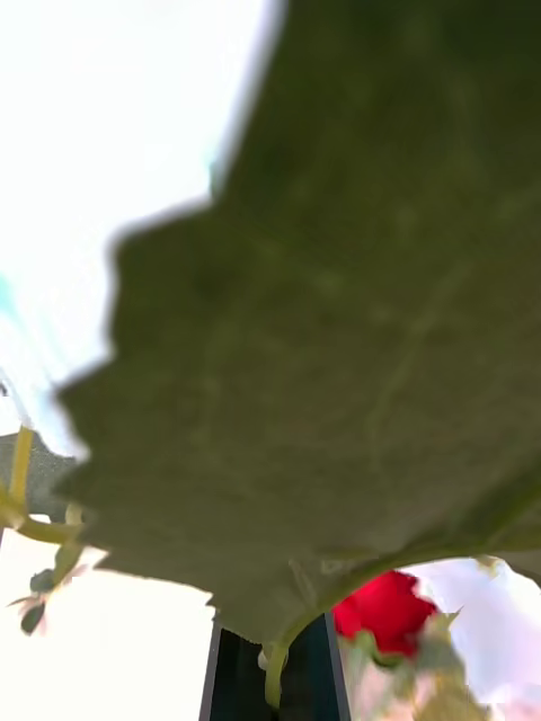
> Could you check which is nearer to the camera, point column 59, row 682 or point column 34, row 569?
point column 59, row 682
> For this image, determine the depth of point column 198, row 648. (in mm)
406
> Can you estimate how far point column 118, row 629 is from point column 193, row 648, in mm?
100
